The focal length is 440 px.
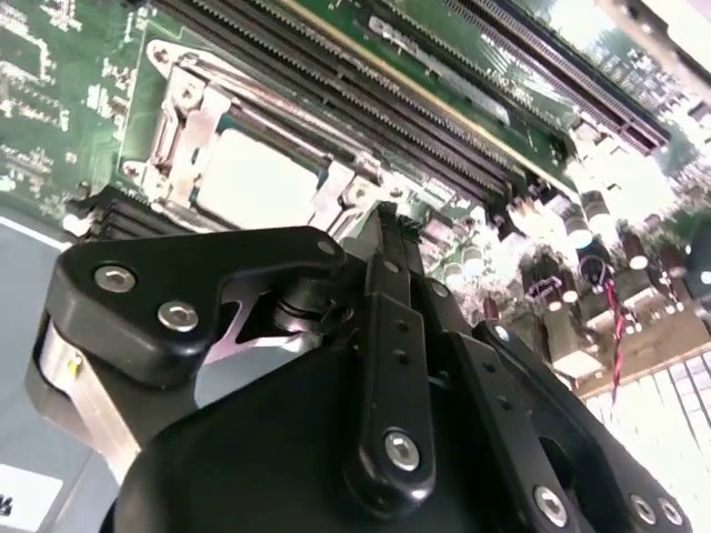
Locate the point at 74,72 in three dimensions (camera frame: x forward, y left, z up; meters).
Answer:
(0.155, 0.099, 0.068)

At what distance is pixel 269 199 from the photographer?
0.172 meters

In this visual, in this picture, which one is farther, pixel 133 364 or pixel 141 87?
pixel 141 87

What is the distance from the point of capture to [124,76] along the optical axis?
0.153 metres

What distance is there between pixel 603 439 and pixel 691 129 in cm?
10.7

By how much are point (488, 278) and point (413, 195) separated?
55mm

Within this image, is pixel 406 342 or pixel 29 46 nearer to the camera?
pixel 406 342

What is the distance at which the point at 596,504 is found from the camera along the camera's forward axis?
3.12 inches

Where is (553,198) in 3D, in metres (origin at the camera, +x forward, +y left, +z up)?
(0.140, -0.064, 0.021)

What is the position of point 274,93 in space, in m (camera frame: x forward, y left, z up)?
(0.147, 0.026, 0.057)

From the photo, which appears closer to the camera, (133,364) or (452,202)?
(133,364)

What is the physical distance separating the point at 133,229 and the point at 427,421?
180 mm

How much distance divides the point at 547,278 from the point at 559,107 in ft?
0.228

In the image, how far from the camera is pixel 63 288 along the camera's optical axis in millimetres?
68

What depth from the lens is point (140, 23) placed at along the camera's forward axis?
139 mm

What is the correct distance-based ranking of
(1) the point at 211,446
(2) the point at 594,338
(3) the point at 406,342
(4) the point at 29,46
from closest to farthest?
(1) the point at 211,446 → (3) the point at 406,342 → (4) the point at 29,46 → (2) the point at 594,338

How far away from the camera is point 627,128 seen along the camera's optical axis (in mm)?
131

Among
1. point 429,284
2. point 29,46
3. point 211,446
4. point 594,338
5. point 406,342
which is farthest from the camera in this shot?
point 594,338

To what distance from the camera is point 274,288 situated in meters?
0.105

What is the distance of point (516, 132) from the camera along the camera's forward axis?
124 millimetres

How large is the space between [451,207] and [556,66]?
2.49 inches

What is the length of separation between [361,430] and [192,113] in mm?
130

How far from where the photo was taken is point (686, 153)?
143 mm
